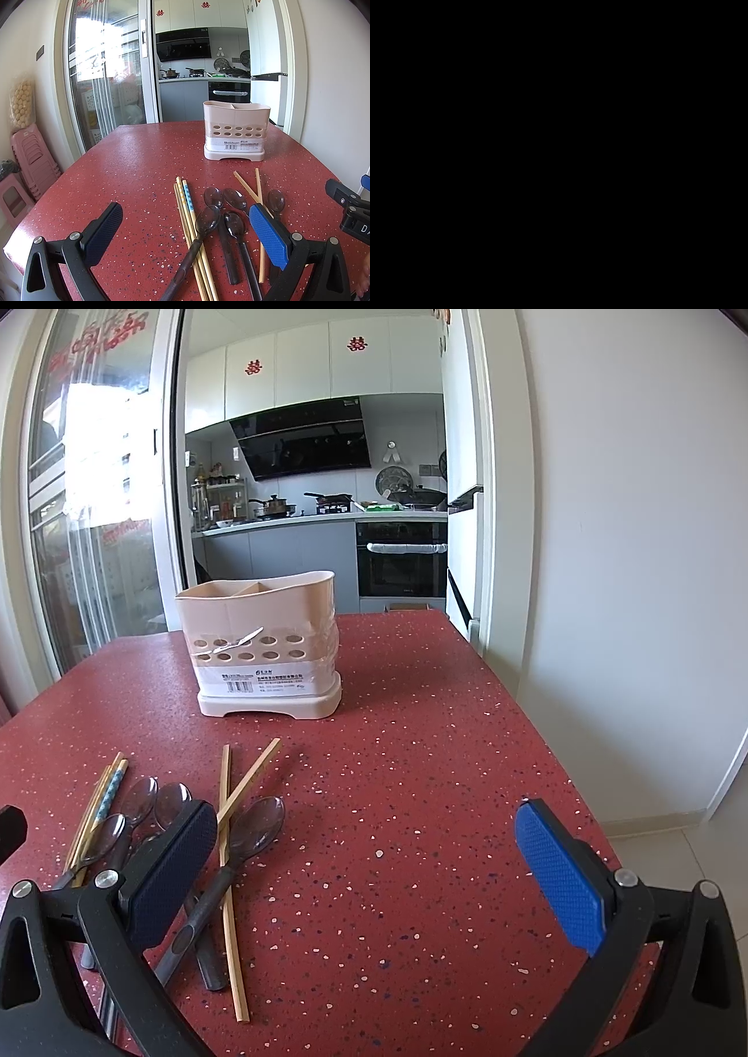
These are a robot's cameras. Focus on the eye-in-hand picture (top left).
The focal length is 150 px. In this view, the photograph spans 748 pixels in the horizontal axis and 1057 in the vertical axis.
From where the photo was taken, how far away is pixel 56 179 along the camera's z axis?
1014 mm

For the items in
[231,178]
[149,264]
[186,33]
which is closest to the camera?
[149,264]

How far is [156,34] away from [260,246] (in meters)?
2.64

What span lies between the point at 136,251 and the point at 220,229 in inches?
4.68

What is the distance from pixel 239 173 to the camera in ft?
1.02

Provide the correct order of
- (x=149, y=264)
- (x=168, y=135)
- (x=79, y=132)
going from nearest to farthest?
(x=149, y=264) → (x=168, y=135) → (x=79, y=132)

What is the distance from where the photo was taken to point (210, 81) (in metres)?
1.90

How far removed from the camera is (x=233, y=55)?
204.9 centimetres

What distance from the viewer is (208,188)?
0.26m

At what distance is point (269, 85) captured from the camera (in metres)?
0.78

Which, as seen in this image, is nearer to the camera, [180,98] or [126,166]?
[126,166]

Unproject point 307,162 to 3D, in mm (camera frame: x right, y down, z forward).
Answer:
(343, 26, 322)

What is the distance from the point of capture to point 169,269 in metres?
0.14

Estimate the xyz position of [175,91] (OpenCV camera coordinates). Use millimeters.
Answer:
(-136, -840, 2058)

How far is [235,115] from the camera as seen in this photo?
1.010 ft

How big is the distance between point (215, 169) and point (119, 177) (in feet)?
0.73

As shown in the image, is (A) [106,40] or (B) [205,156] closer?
(B) [205,156]

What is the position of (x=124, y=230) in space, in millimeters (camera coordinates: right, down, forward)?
(-93, 119, 194)

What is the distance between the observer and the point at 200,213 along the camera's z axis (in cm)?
20.7

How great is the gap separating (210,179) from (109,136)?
0.49 m

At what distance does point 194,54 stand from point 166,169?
7.997 ft

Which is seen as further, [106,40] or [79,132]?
[79,132]

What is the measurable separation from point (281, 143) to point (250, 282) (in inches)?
17.56
